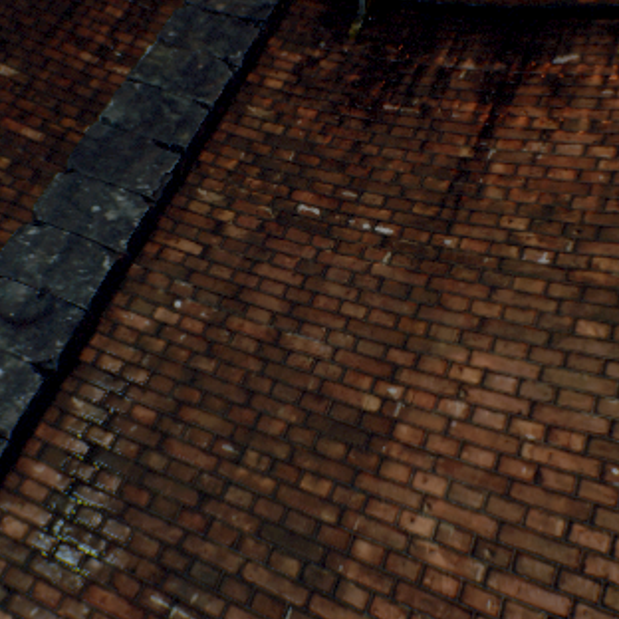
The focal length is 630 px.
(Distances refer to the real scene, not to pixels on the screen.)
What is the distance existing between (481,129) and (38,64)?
3.18 m

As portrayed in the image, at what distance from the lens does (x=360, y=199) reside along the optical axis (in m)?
3.86

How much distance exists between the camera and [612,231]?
3.16 metres

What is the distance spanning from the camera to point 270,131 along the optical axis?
14.0 ft

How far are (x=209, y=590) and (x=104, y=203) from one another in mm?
2254

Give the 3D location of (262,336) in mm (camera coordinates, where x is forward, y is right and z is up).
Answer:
(3636, -249, -134)

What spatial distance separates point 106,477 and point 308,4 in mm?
3573

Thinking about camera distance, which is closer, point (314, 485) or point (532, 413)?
point (532, 413)

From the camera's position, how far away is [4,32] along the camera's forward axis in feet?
15.2

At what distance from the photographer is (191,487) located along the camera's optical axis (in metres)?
3.38

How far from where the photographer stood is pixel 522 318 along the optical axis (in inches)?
124

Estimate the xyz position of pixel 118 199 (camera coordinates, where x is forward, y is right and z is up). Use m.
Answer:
(3.95, -1.16, 0.69)

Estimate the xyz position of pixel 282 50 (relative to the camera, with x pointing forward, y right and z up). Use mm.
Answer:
(4530, -189, 1921)

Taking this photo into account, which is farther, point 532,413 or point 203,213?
point 203,213

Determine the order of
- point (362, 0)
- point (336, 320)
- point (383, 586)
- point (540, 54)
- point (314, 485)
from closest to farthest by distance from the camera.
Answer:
point (383, 586) < point (314, 485) < point (336, 320) < point (540, 54) < point (362, 0)

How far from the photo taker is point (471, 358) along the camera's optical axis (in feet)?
10.4

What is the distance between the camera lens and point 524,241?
3.35 m

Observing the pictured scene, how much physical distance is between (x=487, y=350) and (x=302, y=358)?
0.99 meters

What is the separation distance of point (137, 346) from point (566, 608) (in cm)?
252

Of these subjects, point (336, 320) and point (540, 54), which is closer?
point (336, 320)

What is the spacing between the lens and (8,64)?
14.9 ft

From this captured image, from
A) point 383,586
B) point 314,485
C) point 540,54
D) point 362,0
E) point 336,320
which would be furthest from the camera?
point 362,0

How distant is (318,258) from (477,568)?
1.83 m
